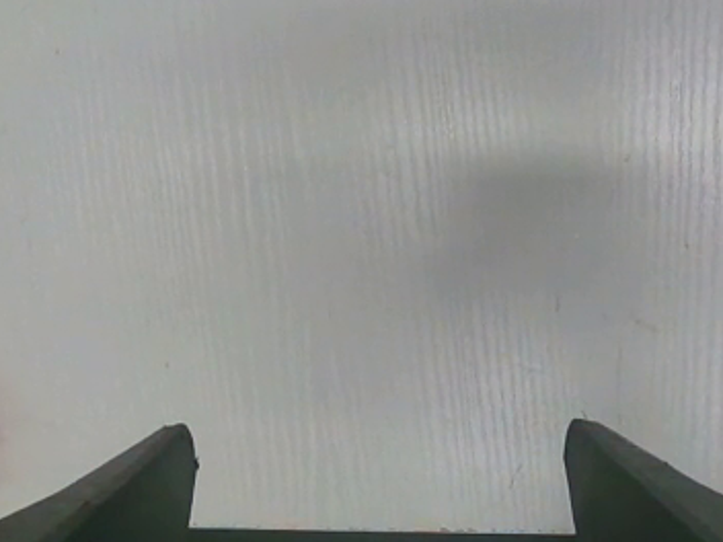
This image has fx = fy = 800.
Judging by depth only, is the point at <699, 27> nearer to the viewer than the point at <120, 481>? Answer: Nope
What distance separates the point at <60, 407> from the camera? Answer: Around 0.334 m
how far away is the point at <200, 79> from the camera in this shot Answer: Around 0.297 m
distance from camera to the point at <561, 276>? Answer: Around 0.276 m
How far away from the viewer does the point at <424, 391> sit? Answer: Around 0.297 m
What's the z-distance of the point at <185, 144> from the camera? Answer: Around 0.302 m
